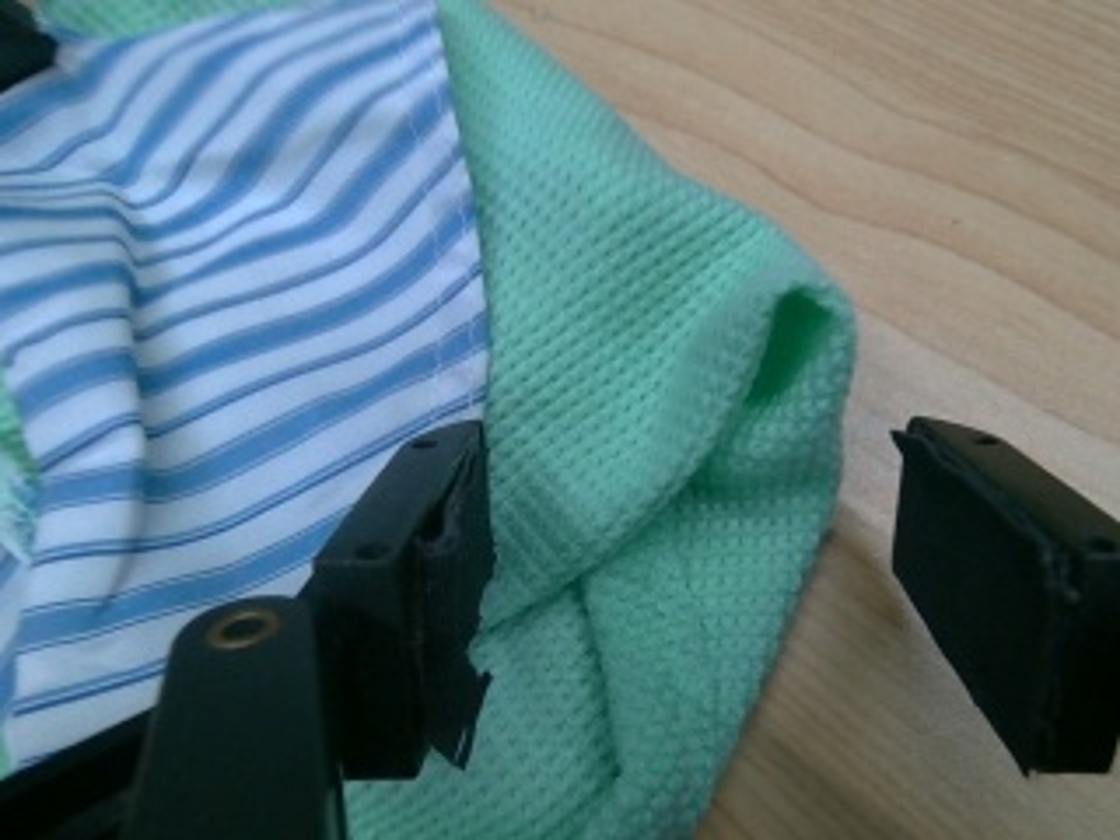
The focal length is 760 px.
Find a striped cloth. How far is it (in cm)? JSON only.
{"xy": [190, 218], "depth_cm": 12.1}
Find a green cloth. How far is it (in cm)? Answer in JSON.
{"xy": [670, 316], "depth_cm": 9.9}
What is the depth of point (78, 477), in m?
0.09
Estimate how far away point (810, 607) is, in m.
0.11
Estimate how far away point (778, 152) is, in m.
0.14
